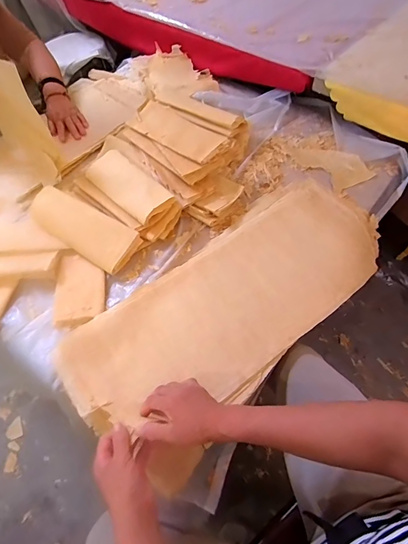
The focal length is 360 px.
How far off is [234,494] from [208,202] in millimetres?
758

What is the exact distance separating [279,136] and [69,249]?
0.646 metres

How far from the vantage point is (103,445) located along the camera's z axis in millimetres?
508

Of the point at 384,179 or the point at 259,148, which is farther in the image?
the point at 259,148

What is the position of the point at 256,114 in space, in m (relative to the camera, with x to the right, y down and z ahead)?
(0.150, -0.450, 1.017)

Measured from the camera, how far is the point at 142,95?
3.686 ft

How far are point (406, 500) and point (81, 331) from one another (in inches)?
22.18

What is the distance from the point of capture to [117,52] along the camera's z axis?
156.6 centimetres

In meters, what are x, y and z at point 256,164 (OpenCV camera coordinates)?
(0.140, -0.286, 0.945)

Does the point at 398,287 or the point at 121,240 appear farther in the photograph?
the point at 398,287

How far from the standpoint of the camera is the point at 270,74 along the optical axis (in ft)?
3.438

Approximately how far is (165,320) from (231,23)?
105.6cm

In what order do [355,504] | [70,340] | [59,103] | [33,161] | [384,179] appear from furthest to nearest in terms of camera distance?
[59,103], [33,161], [384,179], [70,340], [355,504]

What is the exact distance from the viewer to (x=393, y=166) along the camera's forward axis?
2.898 ft

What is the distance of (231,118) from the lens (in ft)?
3.078

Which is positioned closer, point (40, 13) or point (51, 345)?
point (51, 345)

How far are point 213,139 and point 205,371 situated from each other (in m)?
0.542

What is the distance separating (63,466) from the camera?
1012 millimetres

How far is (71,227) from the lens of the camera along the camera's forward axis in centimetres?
81.7

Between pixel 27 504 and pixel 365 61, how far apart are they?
4.990ft

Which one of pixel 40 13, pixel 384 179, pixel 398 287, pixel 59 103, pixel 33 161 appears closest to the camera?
pixel 384 179

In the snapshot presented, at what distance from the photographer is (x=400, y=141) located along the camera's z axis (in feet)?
2.824

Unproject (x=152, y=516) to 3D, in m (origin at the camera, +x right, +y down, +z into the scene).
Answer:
(-0.065, 0.304, 0.445)
